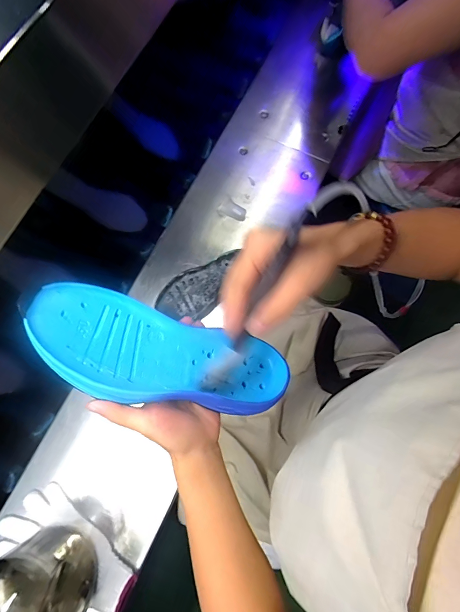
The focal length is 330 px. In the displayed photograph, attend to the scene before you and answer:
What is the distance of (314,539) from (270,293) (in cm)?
17.9

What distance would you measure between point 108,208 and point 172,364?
1.602ft

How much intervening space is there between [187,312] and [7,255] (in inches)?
13.77

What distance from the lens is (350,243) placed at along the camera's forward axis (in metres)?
0.275

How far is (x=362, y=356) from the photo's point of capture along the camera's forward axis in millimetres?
511

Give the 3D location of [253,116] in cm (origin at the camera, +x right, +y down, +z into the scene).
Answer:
(5.3, -42.5, 74.7)

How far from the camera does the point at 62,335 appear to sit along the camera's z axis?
0.279 meters

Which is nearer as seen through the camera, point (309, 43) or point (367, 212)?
point (367, 212)

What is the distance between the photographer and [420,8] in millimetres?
609

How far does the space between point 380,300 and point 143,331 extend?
0.340 metres

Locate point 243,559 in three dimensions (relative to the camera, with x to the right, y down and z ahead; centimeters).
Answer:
(1.2, 22.1, 29.0)

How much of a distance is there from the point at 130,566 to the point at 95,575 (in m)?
0.048

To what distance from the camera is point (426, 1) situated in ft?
1.953

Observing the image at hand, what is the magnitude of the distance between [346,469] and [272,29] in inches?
45.79

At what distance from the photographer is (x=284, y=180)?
71.4cm

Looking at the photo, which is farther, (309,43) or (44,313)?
(309,43)

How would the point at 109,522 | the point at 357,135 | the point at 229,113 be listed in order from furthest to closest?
1. the point at 357,135
2. the point at 229,113
3. the point at 109,522

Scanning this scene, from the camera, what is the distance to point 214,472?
12.08 inches

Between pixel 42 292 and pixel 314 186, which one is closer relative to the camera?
pixel 42 292

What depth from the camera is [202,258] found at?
643mm

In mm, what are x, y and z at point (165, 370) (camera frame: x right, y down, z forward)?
(-61, 60, 312)

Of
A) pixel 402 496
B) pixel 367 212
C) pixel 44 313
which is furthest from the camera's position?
pixel 367 212

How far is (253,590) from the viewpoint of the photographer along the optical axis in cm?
28.2
